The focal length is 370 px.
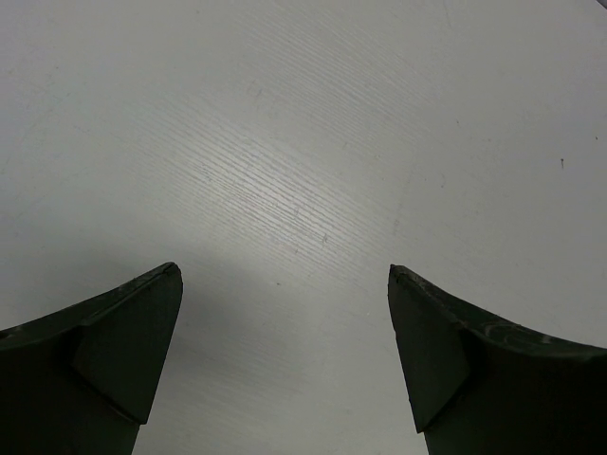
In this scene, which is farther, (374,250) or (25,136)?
(374,250)

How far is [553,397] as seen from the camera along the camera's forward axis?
55 millimetres

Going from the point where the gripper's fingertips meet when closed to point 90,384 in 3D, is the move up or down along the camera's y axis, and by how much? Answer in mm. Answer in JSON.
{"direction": "down", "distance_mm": 18}

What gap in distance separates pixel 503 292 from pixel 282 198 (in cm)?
22.8

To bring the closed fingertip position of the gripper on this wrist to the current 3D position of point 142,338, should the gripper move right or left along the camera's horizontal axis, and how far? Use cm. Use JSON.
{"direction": "left", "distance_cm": 4.1}

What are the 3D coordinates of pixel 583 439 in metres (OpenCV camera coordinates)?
(0.041, 0.030, 0.053)

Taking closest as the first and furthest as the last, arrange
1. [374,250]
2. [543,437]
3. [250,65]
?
[543,437] < [250,65] < [374,250]

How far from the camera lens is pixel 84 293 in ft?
0.846

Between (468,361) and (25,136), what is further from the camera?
(25,136)

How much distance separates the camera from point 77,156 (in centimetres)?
25.7

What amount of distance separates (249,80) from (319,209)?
11.4 cm

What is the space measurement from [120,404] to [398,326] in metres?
0.092

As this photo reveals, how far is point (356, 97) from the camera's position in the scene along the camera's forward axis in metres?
0.309

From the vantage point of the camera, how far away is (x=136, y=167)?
267 mm

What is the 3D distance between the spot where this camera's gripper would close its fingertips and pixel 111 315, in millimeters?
70

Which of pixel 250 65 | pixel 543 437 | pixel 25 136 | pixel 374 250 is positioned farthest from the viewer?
pixel 374 250

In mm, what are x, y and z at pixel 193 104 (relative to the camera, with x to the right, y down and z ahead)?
(-77, -94, 276)

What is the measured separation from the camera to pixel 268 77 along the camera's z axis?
0.954ft

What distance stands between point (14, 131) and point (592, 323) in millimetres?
532

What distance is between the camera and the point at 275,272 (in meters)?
0.292

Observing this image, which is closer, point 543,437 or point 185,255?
point 543,437

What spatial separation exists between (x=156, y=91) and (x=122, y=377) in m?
0.228

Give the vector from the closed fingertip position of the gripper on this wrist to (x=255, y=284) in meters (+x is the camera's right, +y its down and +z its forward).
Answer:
(-0.026, 0.025, 0.139)

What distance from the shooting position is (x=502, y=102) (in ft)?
1.136

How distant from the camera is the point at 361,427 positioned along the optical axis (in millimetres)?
310

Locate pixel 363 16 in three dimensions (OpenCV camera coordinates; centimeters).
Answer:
(5.7, -18.1, 31.1)

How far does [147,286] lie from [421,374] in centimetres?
8.7
